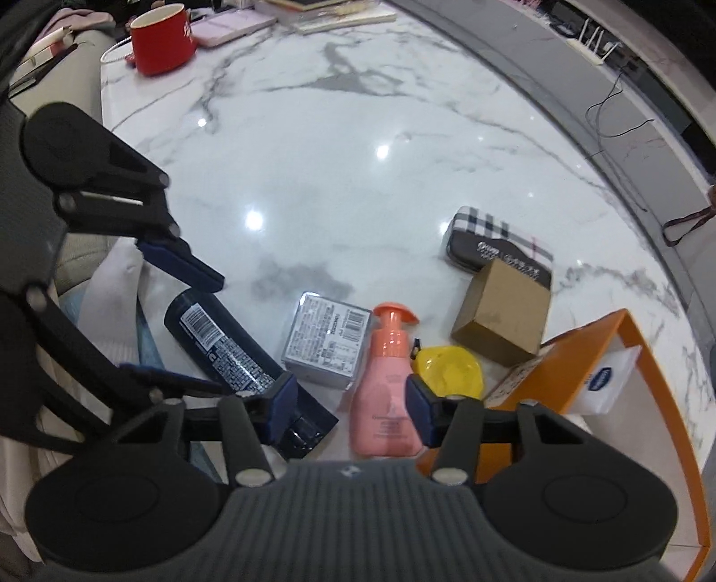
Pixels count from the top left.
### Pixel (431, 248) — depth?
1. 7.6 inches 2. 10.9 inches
2.

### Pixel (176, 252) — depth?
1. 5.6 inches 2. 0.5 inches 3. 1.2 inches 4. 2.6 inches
1.

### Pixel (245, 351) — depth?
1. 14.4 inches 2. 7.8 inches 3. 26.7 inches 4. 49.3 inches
2.

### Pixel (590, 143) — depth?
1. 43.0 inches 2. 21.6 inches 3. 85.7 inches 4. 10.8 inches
1.

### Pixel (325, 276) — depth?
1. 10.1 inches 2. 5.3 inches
1.

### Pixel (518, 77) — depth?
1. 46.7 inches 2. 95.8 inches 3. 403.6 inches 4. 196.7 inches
1.

